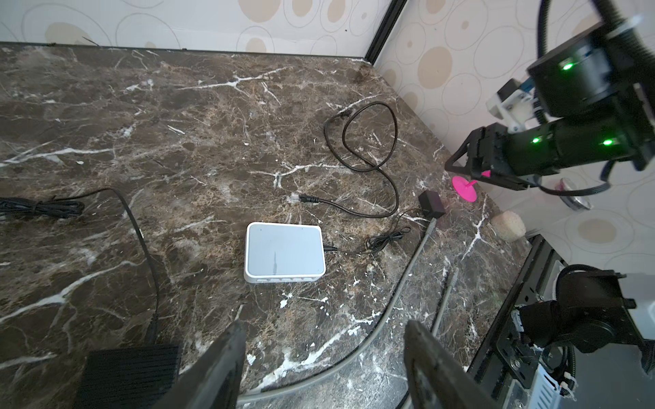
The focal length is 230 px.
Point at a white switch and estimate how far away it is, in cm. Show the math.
Location: (284, 253)
Edges: (245, 252), (324, 252)
Span in pixels = 324 - 245 = 79 px
Actual span ≈ 10.5 cm
Distance from the camera = focal length × actual span / span in pixels = 230 × 10.5 / 79 = 30.6 cm
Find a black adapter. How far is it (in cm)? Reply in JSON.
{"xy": [431, 205], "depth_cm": 46.7}
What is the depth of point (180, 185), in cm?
31.5
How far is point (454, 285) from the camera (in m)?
0.41
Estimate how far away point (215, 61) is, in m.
0.47
